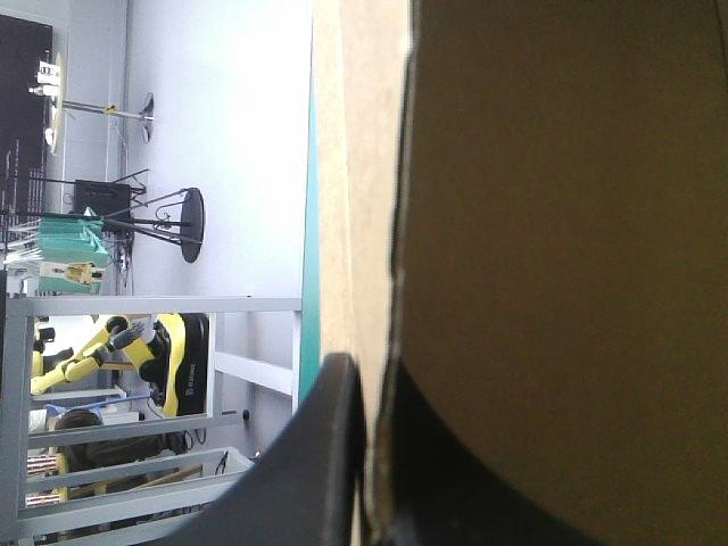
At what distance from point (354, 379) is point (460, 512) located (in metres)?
0.042

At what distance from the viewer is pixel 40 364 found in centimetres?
342.1

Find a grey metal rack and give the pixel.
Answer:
[148, 305]

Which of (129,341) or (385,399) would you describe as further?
(129,341)

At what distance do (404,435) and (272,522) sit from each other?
0.087 ft

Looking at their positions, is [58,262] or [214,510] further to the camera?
[58,262]

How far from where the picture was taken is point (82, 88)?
5.258 metres

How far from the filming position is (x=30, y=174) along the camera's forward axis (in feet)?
16.088

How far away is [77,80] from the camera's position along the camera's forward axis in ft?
17.170

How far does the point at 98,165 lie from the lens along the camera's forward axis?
5.301 m

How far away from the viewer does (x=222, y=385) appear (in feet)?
10.624

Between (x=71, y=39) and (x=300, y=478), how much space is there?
6067 millimetres

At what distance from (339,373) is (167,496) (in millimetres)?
2042

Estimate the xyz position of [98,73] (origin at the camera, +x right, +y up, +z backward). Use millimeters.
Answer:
(-2452, 1614, -5337)

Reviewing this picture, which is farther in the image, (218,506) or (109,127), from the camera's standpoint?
(109,127)

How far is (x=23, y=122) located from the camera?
490.2 centimetres

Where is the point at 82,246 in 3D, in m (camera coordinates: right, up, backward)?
(-1.699, -0.009, -3.480)

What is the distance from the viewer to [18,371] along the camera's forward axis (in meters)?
1.511
